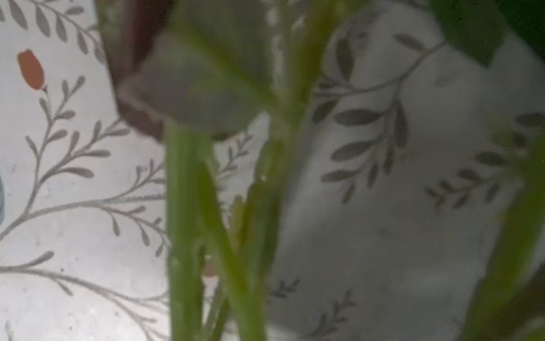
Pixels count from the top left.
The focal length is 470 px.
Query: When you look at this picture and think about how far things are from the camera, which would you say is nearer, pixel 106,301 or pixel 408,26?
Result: pixel 408,26
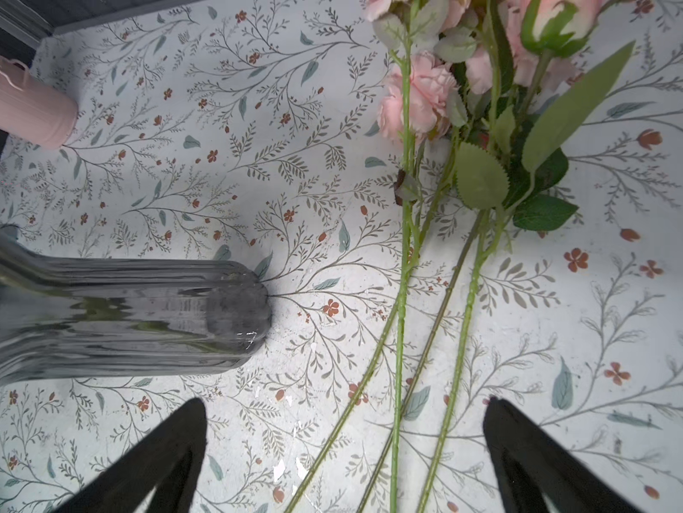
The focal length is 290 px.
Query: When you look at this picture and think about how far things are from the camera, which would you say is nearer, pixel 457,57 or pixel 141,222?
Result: pixel 457,57
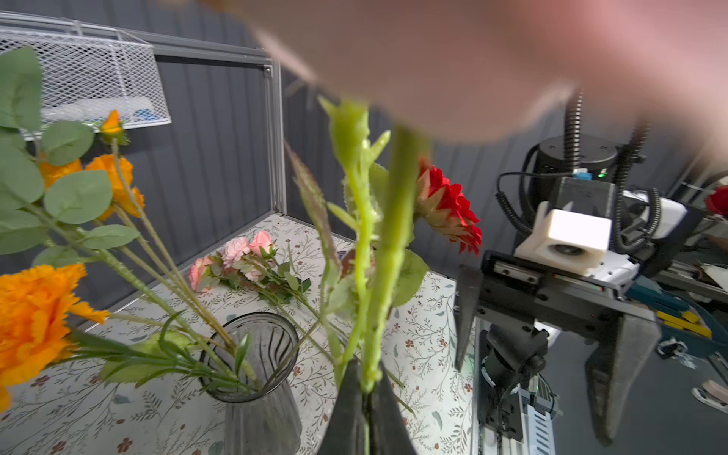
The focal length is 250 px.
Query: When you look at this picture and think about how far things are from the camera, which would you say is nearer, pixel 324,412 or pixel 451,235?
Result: pixel 451,235
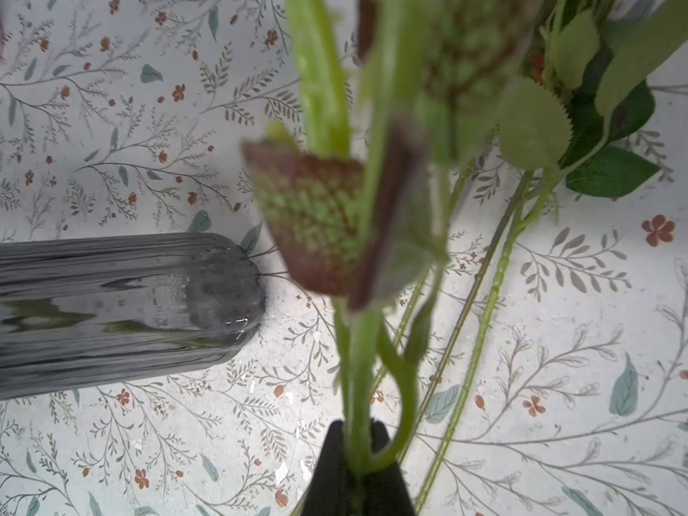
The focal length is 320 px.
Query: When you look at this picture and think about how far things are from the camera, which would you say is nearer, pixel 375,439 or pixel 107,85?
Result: pixel 375,439
